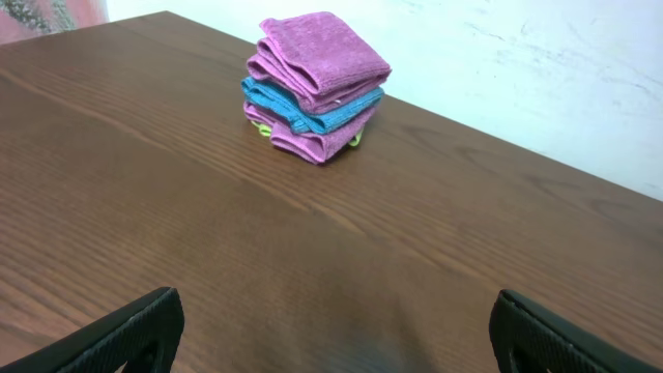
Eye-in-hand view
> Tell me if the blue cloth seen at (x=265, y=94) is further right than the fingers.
no
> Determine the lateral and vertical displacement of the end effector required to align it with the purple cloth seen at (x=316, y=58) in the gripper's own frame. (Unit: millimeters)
Move 19 mm left and 39 mm up.
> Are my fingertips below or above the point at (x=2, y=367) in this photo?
The fingertips appear above the point at (x=2, y=367) in the photo.
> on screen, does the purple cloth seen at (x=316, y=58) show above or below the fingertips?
In the picture, the purple cloth seen at (x=316, y=58) is above the fingertips.
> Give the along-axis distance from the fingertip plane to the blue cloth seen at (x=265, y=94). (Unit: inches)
That'd be 11.8 in.
